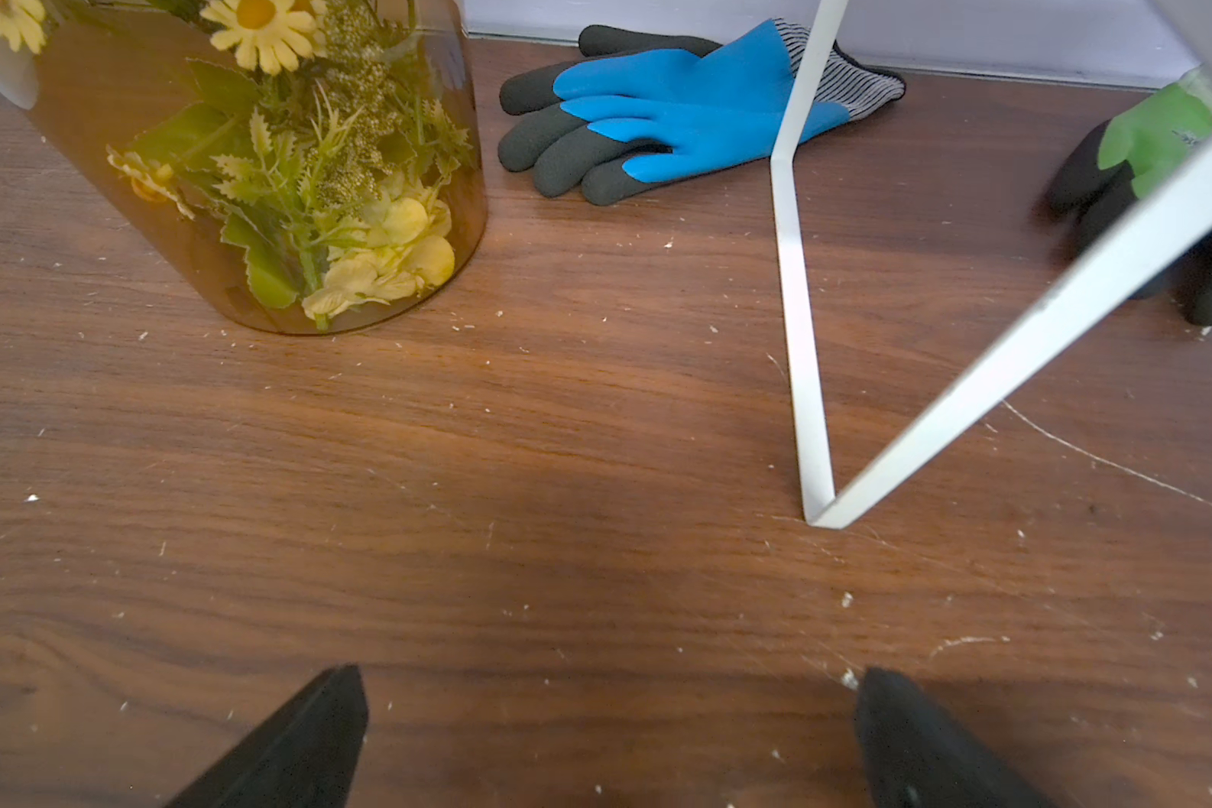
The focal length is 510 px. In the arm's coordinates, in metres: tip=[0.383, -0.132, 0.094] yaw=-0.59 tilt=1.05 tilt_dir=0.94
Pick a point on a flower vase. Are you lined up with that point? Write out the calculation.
Flower vase: at (261, 168)
Where the gripper would land if lowered vertically: (580, 706)
Error right in the picture ≈ -0.109 m
Error up in the picture ≈ 0.135 m
Picture right, in the arm's axes = (cos(yaw), sin(yaw)) = (cos(-0.59), sin(-0.59)) = (0.831, -0.556)
Picture up, in the arm's axes = (-sin(yaw), cos(yaw)) = (0.556, 0.831)
Move = error right × picture right + error up × picture up = -0.109 × (0.831, -0.556) + 0.135 × (0.556, 0.831) = (-0.016, 0.173) m
Target = tip + move = (0.383, -0.132) + (-0.016, 0.173) = (0.367, 0.041) m
Length of the move = √((-0.016)² + 0.173²) = 0.174 m
Lined up (within 0.02 m)? 0.174 ≥ 0.02, so no
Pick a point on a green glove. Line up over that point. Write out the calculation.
Green glove: at (1165, 137)
Where the gripper would land if lowered vertically: (580, 706)
Error right in the picture ≈ 0.303 m
Error up in the picture ≈ 0.244 m
Picture right, in the arm's axes = (cos(yaw), sin(yaw)) = (cos(-0.59), sin(-0.59)) = (0.831, -0.556)
Picture up, in the arm's axes = (-sin(yaw), cos(yaw)) = (0.556, 0.831)
Move = error right × picture right + error up × picture up = 0.303 × (0.831, -0.556) + 0.244 × (0.556, 0.831) = (0.387, 0.034) m
Target = tip + move = (0.383, -0.132) + (0.387, 0.034) = (0.770, -0.098) m
Length of the move = √(0.387² + 0.034²) = 0.388 m
Already lined up (within 0.02 m)? 0.388 ≥ 0.02, so no
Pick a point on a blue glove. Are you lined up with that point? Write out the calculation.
Blue glove: at (690, 96)
Where the gripper would land if lowered vertically: (580, 706)
Error right in the picture ≈ 0.054 m
Error up in the picture ≈ 0.275 m
Picture right, in the arm's axes = (cos(yaw), sin(yaw)) = (cos(-0.59), sin(-0.59)) = (0.831, -0.556)
Picture up, in the arm's axes = (-sin(yaw), cos(yaw)) = (0.556, 0.831)
Move = error right × picture right + error up × picture up = 0.054 × (0.831, -0.556) + 0.275 × (0.556, 0.831) = (0.198, 0.199) m
Target = tip + move = (0.383, -0.132) + (0.198, 0.199) = (0.581, 0.067) m
Length of the move = √(0.198² + 0.199²) = 0.281 m
Lined up (within 0.02 m)? 0.281 ≥ 0.02, so no
